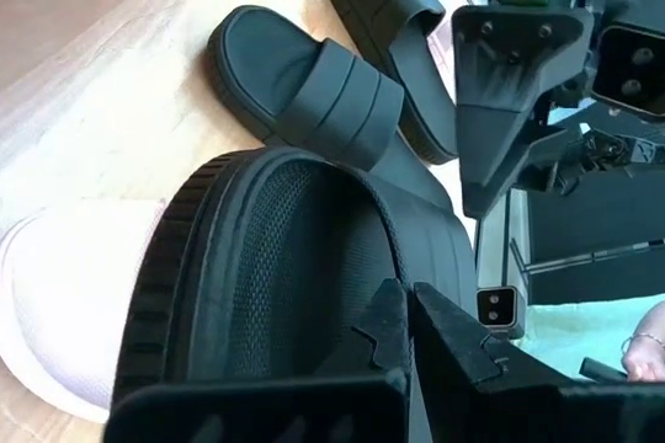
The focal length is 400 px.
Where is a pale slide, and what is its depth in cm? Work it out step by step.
Location: (51, 297)
Endpoints: (32, 392), (86, 199)
Span in the image = √((86 - 32)² + (392 - 199)²) = 200 px
Real span ≈ 7.9 cm
Distance from the camera = focal length × real span / span in the image = 400 × 7.9 / 200 = 15.8 cm
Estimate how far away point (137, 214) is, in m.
0.191
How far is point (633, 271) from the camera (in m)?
2.363
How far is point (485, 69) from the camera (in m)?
0.176
